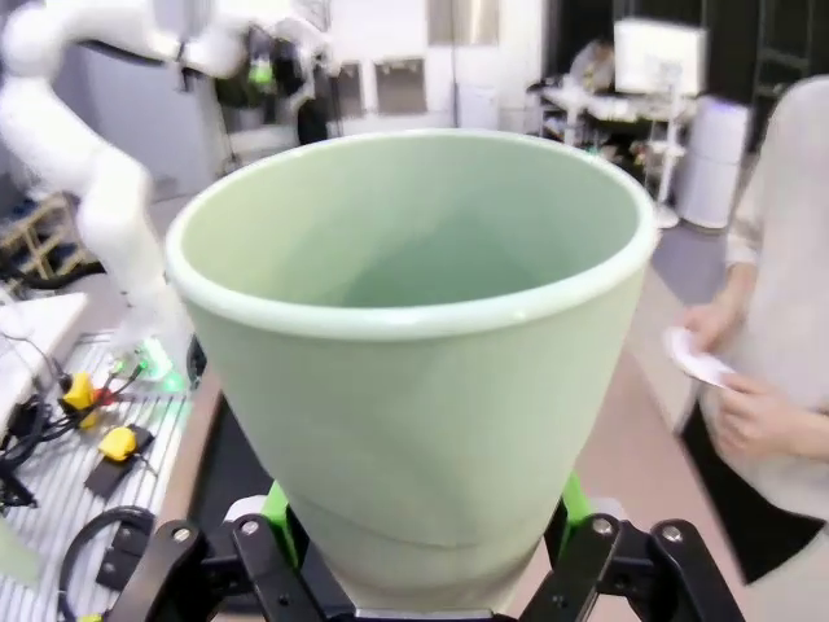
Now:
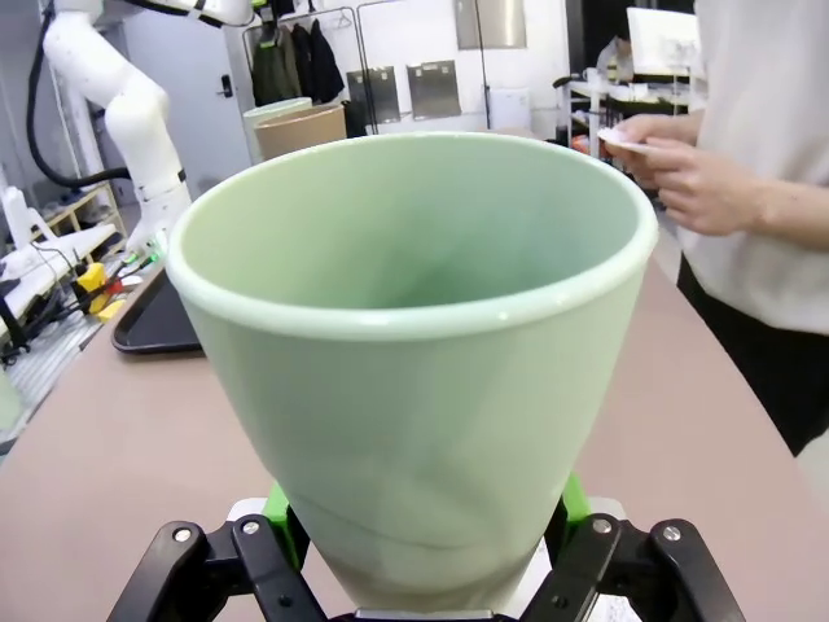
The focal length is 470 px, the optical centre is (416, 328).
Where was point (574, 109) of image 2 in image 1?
[546, 117]
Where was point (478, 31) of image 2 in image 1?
[450, 28]
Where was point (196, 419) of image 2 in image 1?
out of view
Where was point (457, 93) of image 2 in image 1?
[425, 92]
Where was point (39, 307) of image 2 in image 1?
[24, 422]
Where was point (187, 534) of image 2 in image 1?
on the gripper
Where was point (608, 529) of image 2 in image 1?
on the gripper
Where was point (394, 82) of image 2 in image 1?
[360, 78]
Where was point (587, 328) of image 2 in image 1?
on the gripper
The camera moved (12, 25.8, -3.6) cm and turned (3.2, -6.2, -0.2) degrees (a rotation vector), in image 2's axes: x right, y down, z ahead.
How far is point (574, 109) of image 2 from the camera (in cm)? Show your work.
In image 1: (546, 117)
Lens distortion: too large to triangulate
Estimated depth ≈ 311.2 cm
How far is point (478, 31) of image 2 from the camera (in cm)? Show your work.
In image 1: (450, 28)
Lens distortion: too large to triangulate
Estimated depth ≈ 350.3 cm
